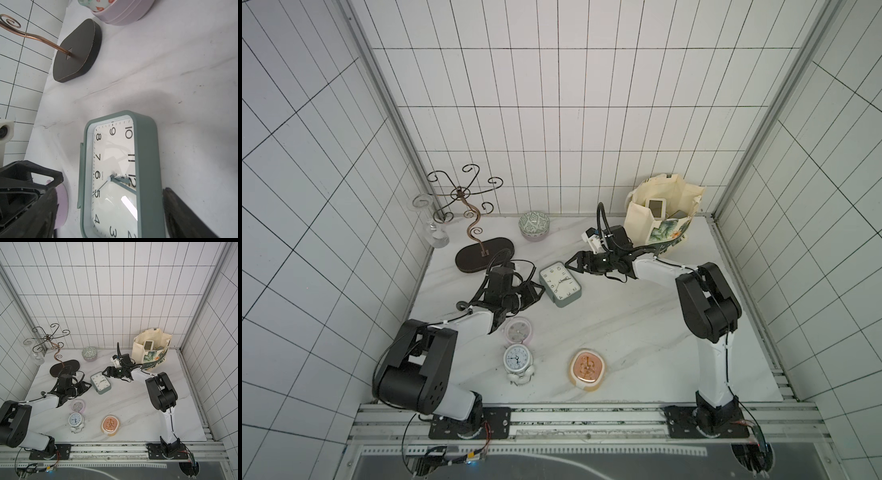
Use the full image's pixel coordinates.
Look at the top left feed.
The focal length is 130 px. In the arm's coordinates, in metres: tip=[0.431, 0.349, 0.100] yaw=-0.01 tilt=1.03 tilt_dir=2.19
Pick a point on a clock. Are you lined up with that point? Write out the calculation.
Clock: pixel (122, 174)
Spot straight below the gripper: (141, 188)
Error right in the image ≈ -0.031 m
Error up in the image ≈ 0.009 m
Image right, in the arm's axes = (cos(yaw), sin(yaw)) = (cos(-0.01), sin(-0.01)) = (1.000, -0.010)
Image up, in the arm's axes = (-sin(yaw), cos(yaw)) = (0.010, 1.000)
Move = error right * image right + error up * image up = -0.031 * (1.000, -0.010) + 0.009 * (0.010, 1.000) = (-0.031, 0.009) m
Goal = tip + move = (0.431, 0.349) + (-0.031, 0.009) = (0.400, 0.358) m
Distance to move = sqrt((-0.031)^2 + 0.009^2) = 0.032 m
Lined up (within 0.02 m)? 0.032 >= 0.02, so no
